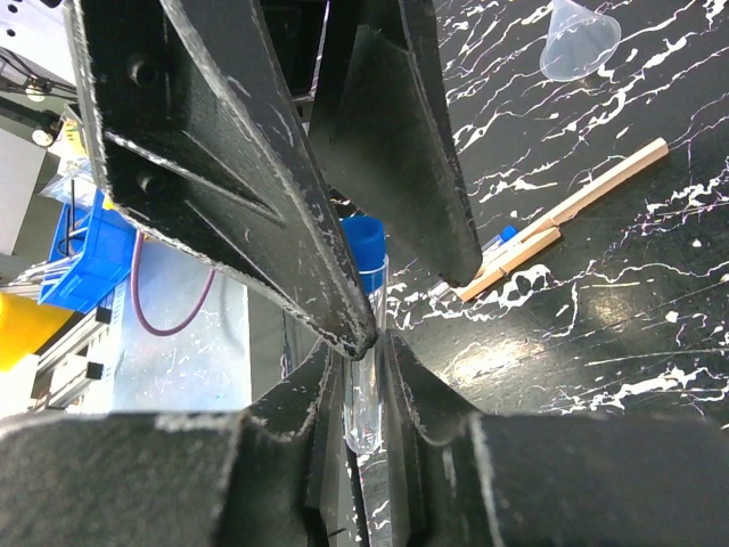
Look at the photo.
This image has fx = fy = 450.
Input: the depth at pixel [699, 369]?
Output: roughly 25 centimeters
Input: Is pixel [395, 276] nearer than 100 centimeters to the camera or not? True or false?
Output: true
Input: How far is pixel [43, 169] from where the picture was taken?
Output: roughly 232 centimeters
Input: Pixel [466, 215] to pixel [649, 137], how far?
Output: roughly 27 centimeters
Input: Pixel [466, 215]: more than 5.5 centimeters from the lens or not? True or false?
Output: true
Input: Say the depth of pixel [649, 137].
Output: roughly 31 centimeters
